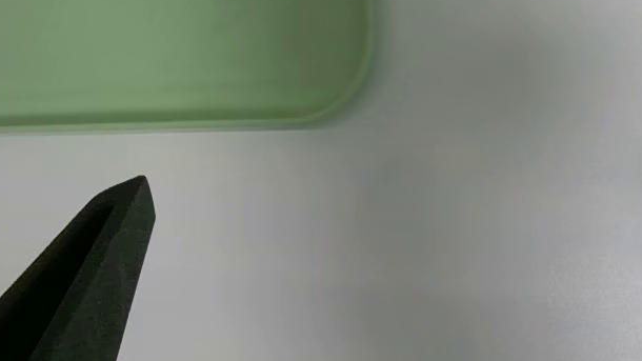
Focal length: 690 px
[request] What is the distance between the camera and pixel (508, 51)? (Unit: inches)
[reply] Estimated at 10.1 in.
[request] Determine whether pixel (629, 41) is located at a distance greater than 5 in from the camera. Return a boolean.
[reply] true
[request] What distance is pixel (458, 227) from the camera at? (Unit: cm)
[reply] The camera is 27.3 cm from pixel (458, 227).
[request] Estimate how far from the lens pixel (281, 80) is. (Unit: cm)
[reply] It's 29.2 cm away.
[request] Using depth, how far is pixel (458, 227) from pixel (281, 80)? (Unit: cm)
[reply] It's about 9.6 cm.
